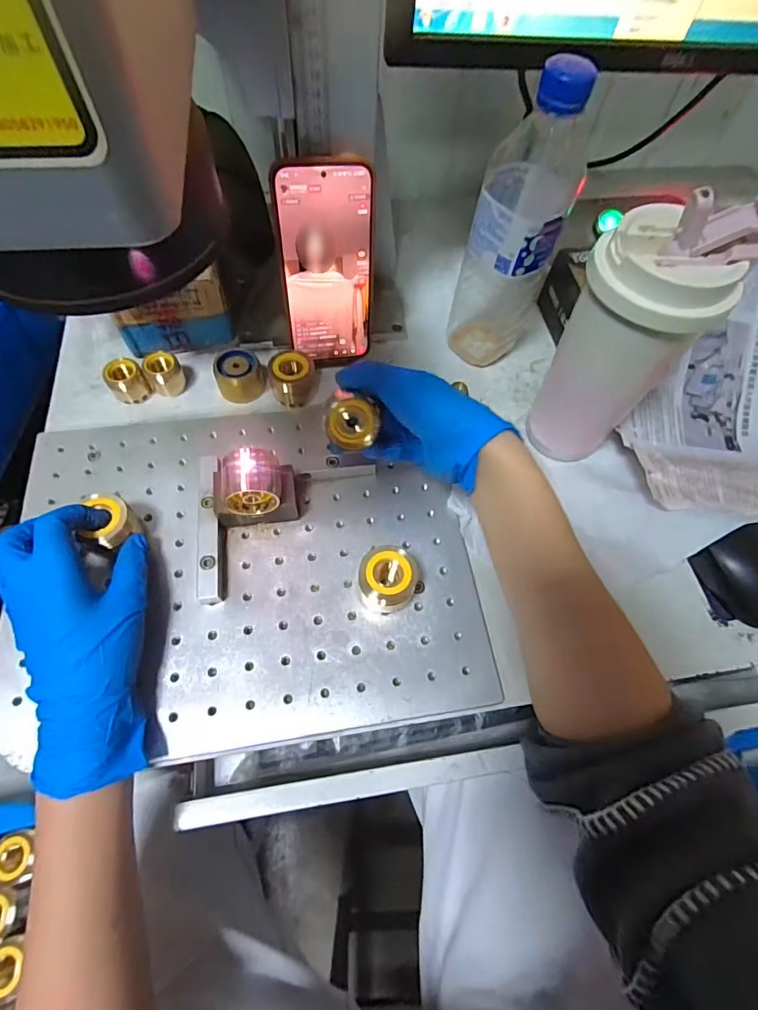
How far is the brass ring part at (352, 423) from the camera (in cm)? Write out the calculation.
Edge pixels: (350, 393), (350, 452)
True size parallel to the image plane: about 4.2 cm
Size in pixels = 452 - 393 = 59 px
Focal length: about 470 px
Distance = focal length * true size / size in pixels = 470 * 4.2 / 59 = 33.5 cm
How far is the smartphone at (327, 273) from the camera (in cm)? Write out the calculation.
Edge pixels: (321, 157), (321, 364)
True size parallel to the image plane: about 17.3 cm
Size in pixels = 364 - 157 = 207 px
Distance = focal length * true size / size in pixels = 470 * 17.3 / 207 = 39.3 cm
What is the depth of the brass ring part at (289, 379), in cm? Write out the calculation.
Edge pixels: (292, 350), (292, 408)
True size parallel to the image plane: about 5.3 cm
Size in pixels = 408 - 350 = 58 px
Distance = focal length * true size / size in pixels = 470 * 5.3 / 58 = 42.9 cm
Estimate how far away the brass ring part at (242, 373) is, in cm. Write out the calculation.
Edge pixels: (239, 348), (239, 404)
True size parallel to the image plane: about 5.1 cm
Size in pixels = 404 - 348 = 56 px
Distance = focal length * true size / size in pixels = 470 * 5.1 / 56 = 42.8 cm
